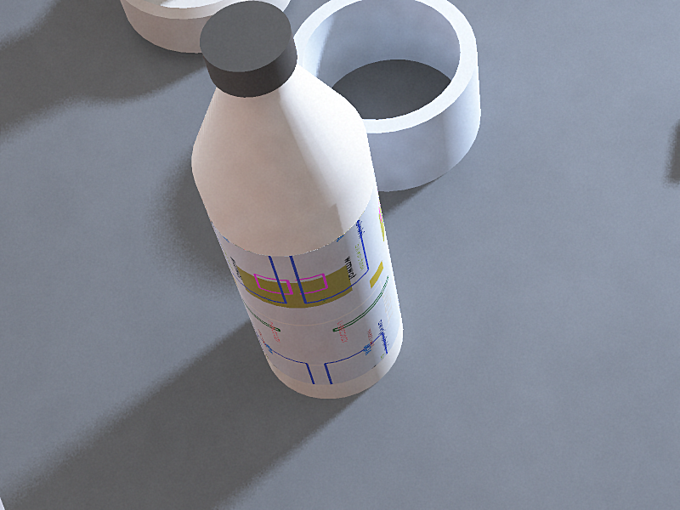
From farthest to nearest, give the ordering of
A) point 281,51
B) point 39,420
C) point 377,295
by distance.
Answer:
point 39,420
point 377,295
point 281,51

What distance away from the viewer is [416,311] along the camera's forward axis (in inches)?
22.93

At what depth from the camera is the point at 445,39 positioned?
0.625 metres

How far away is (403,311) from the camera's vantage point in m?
0.583

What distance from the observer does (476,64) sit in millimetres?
596

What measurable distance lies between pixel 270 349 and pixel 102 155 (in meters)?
0.172

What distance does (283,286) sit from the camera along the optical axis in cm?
47.9

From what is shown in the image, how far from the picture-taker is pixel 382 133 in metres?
0.578

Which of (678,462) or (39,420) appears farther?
(39,420)

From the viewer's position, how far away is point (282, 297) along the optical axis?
488mm

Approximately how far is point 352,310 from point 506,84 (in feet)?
0.636

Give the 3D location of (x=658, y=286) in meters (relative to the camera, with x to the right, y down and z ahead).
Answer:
(0.145, 0.014, 0.573)

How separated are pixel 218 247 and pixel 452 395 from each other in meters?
0.140

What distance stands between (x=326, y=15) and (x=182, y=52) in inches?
3.88

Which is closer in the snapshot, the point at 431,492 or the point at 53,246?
the point at 431,492

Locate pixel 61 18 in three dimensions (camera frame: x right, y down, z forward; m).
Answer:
(-0.157, -0.133, 0.709)

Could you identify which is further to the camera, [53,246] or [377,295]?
[53,246]

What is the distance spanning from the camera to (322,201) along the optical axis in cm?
44.1

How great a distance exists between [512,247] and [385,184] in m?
0.070

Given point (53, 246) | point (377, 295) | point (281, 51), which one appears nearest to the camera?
point (281, 51)

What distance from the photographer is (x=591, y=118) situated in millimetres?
626

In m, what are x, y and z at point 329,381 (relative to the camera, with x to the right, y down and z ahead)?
(-0.005, 0.055, 0.549)

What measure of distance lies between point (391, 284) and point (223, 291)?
0.345 ft
